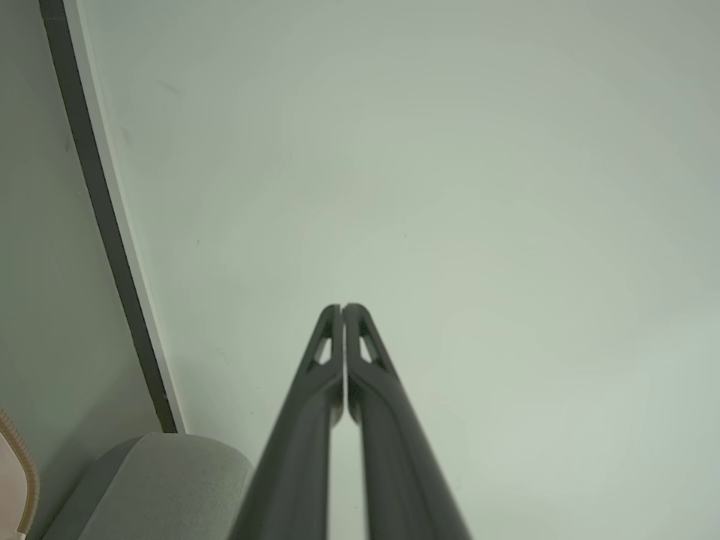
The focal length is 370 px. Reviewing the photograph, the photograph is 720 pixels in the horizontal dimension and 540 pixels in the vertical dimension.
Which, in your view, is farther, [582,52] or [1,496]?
[582,52]

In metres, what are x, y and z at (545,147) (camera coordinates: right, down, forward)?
(0.328, -0.217, 0.675)

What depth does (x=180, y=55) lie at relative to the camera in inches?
23.18

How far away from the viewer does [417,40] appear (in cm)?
59.8

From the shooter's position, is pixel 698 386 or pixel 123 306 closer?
pixel 123 306

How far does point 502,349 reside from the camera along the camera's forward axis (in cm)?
86.6

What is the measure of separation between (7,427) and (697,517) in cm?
180.9

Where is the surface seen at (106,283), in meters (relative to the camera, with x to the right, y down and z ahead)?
(-0.534, 0.027, 0.726)

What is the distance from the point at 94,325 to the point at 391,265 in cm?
62.0

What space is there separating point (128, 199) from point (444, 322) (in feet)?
2.313

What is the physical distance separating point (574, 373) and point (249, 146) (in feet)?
2.923

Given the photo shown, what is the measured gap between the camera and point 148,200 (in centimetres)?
68.9

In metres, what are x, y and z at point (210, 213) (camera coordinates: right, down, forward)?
(-0.294, -0.111, 0.704)

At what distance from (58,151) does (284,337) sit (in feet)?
1.838

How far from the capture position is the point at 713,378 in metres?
0.910

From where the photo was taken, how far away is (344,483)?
98.2 cm

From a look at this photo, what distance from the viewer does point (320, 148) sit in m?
0.663

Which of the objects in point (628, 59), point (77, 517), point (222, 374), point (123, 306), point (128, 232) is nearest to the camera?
point (77, 517)

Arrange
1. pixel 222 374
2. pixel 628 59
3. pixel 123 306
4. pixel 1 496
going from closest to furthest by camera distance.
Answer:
pixel 1 496
pixel 628 59
pixel 123 306
pixel 222 374

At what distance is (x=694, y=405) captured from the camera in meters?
0.949

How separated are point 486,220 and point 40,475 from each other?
923mm

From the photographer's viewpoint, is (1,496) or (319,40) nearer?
(1,496)

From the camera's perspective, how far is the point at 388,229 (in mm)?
733
